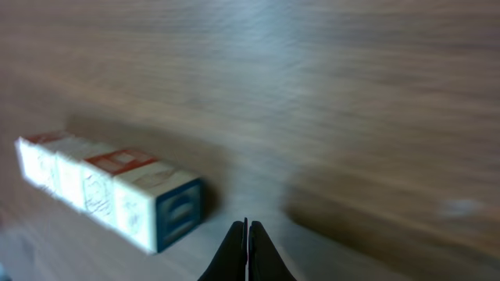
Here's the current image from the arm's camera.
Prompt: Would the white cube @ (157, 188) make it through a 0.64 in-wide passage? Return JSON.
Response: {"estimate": false}

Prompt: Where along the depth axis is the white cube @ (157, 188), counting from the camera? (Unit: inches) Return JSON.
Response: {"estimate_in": 4.4}

